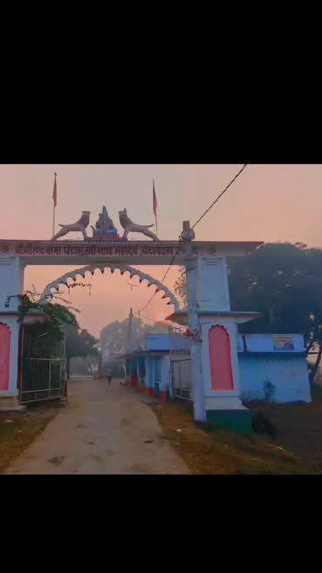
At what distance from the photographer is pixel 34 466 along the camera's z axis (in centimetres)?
407

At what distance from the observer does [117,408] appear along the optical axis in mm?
9137

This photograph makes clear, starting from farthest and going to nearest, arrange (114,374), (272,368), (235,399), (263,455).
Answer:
(114,374) > (272,368) > (235,399) > (263,455)

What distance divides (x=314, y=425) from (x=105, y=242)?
7.81m

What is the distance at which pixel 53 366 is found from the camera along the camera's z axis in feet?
29.8

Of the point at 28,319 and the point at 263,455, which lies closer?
the point at 263,455

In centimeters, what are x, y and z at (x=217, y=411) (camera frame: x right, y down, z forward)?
(110, 244, 702)

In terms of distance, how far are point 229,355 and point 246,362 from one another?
539 centimetres

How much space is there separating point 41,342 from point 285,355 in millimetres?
8472

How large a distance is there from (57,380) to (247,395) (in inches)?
254

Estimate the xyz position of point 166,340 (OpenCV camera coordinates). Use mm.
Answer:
(190, 2018, 13435)

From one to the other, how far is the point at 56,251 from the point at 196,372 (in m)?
3.90

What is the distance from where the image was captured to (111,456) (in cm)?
457

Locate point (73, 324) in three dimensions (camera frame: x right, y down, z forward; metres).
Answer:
(-2.11, 0.91, 8.57)

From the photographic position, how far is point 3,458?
171 inches

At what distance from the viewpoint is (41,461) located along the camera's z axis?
168 inches

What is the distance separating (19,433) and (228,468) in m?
3.42

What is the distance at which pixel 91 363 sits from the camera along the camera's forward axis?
45.0 meters

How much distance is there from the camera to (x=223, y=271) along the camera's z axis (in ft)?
26.1

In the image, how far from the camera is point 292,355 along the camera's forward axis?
1280cm

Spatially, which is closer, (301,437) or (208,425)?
(208,425)

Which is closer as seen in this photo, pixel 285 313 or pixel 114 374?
pixel 285 313

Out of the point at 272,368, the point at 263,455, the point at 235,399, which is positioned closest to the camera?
the point at 263,455
